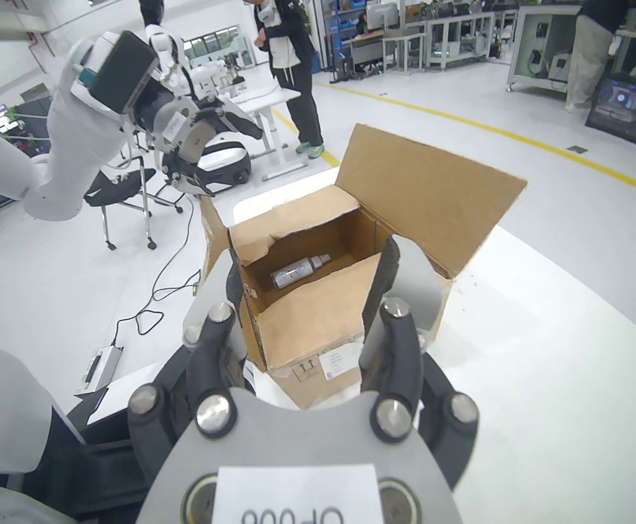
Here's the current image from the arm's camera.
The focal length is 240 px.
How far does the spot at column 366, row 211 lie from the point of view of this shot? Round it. about 16 in
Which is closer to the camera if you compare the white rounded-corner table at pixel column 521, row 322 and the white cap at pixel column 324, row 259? the white rounded-corner table
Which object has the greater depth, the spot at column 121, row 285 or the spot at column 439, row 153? the spot at column 121, row 285
